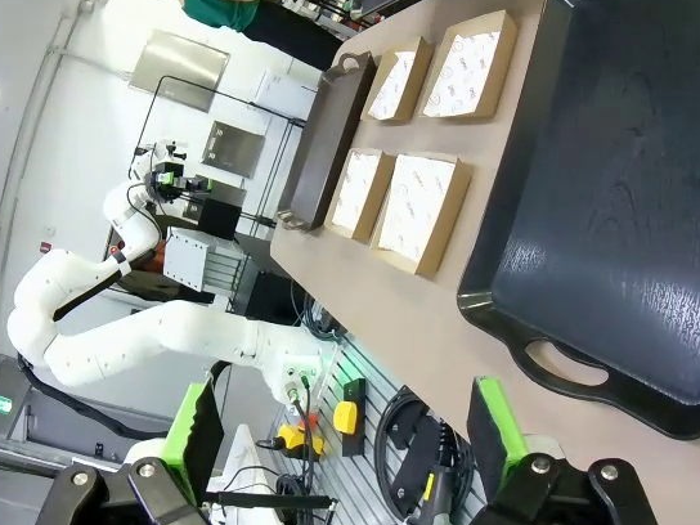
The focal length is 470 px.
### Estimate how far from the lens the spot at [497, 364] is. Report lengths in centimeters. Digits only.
41.6

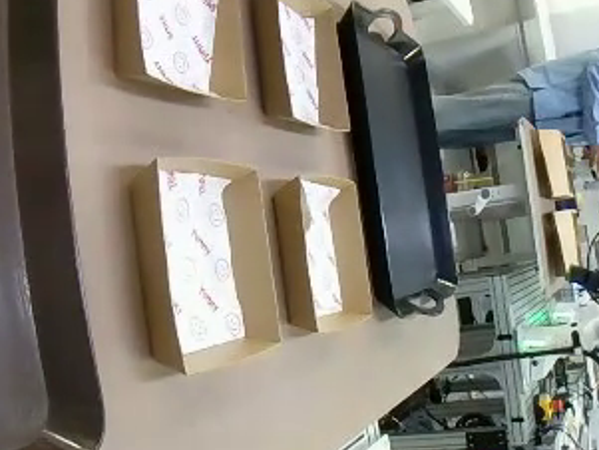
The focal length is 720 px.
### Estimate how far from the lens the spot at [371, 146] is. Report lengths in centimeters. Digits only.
84.1

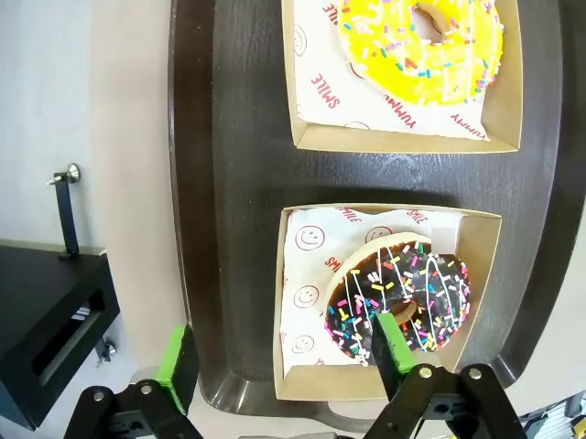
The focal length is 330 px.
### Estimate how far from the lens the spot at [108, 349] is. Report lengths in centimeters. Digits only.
129.3

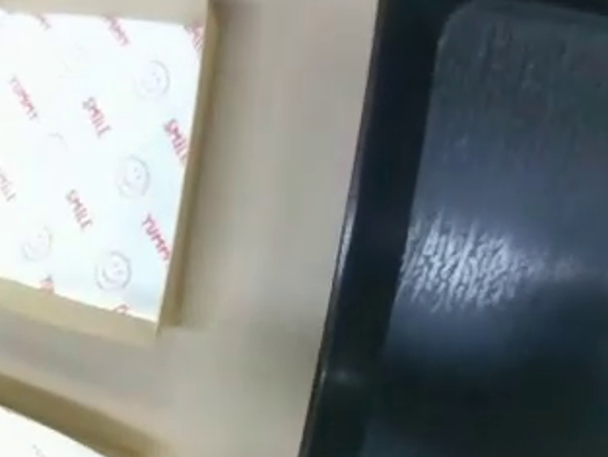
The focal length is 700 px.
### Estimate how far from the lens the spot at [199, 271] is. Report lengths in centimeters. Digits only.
29.8

